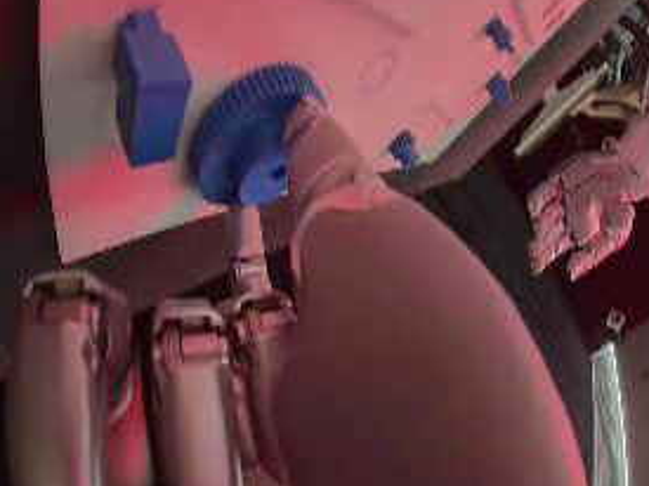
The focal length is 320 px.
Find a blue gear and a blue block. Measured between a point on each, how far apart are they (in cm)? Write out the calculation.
Blue gear: at (227, 149), depth ≈ 11.3 cm
Blue block: at (152, 74), depth ≈ 5.2 cm
Difference across the image ≈ 0.6 cm
Depth difference = 11.3 - 5.2 = 6.1 cm
Total distance = √(difference across the image² + depth difference²) = √(0.6² + 6.1²) = 6.1 cm
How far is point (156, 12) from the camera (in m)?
0.060
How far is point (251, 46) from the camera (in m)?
0.090
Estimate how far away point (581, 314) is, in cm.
168.5
